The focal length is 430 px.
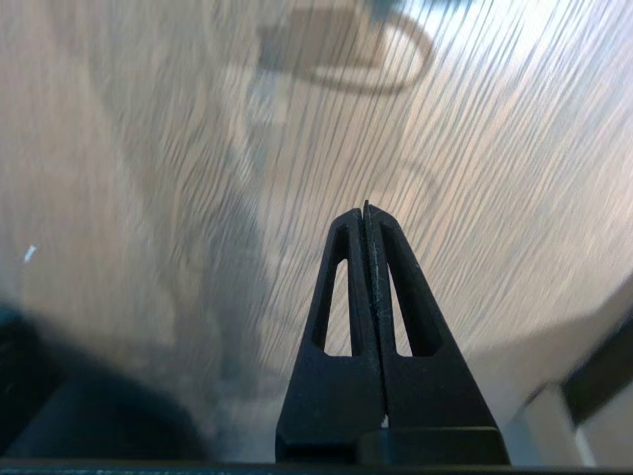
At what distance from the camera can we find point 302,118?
333 millimetres

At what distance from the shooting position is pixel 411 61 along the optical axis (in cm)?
30.2

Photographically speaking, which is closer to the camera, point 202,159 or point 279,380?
point 202,159

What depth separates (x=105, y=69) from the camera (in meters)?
0.32

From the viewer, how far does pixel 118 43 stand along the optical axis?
310 mm

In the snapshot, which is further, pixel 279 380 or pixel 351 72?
pixel 279 380

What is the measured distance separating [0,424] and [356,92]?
0.49 m

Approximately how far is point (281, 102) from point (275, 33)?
4.9cm

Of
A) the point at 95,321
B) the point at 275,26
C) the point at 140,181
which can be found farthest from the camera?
the point at 95,321

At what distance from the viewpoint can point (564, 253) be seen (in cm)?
39.1

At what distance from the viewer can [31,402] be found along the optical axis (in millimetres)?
493

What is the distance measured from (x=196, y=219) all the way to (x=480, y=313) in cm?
30.6

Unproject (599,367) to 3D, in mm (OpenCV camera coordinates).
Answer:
(303, 140, 442)

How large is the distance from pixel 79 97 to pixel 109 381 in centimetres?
38.3

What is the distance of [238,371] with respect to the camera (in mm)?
528

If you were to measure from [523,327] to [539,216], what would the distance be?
14.8cm

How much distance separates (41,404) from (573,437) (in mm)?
605

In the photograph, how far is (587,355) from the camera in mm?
469

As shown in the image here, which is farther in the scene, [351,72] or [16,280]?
[16,280]

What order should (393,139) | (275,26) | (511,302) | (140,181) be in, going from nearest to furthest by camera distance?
(275,26) → (393,139) → (140,181) → (511,302)

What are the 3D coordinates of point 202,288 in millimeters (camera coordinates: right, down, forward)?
(-120, 53, 448)

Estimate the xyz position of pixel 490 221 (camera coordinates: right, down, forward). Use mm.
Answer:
(157, -14, 376)

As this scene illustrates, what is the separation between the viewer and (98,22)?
30.2 cm
